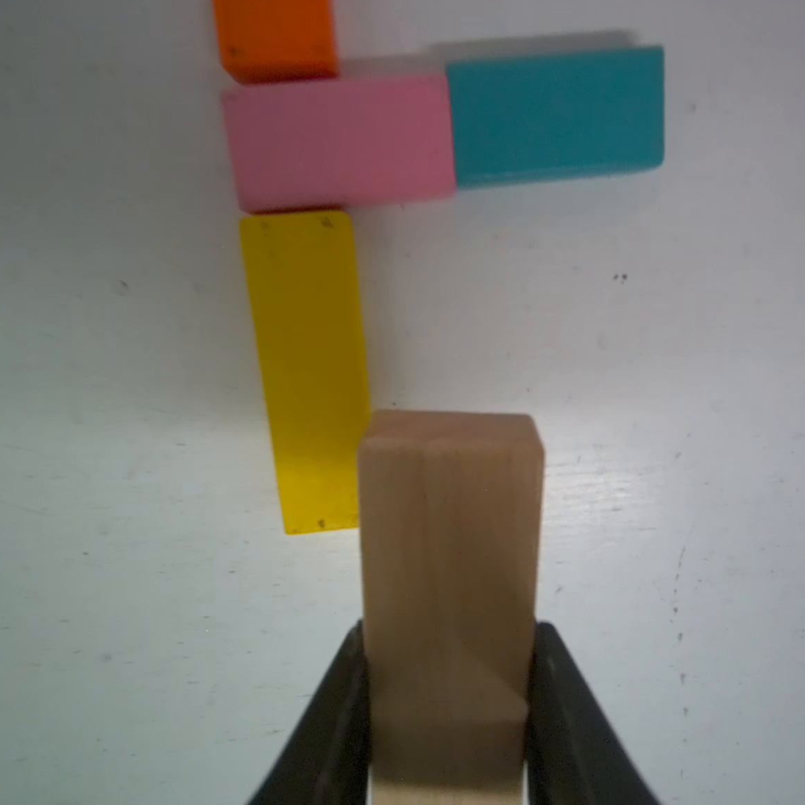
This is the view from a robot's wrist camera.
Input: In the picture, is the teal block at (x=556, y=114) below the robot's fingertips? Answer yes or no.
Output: no
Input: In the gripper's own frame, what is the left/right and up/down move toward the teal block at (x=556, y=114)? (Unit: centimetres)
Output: 2.7 to the right; 9.1 up
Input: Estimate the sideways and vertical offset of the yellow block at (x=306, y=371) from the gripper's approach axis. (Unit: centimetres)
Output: 4.4 to the left; 2.9 up
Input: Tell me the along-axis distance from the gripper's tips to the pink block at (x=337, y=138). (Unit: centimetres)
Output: 7.6
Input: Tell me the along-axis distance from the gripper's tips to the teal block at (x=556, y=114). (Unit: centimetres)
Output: 8.0
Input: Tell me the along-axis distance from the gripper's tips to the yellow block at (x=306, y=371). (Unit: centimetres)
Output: 6.1
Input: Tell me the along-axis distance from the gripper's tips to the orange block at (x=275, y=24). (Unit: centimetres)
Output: 8.2
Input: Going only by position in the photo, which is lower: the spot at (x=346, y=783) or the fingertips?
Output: the spot at (x=346, y=783)
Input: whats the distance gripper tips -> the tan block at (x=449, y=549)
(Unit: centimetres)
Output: 3.4
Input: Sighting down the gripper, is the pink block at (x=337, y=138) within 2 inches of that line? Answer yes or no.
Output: no
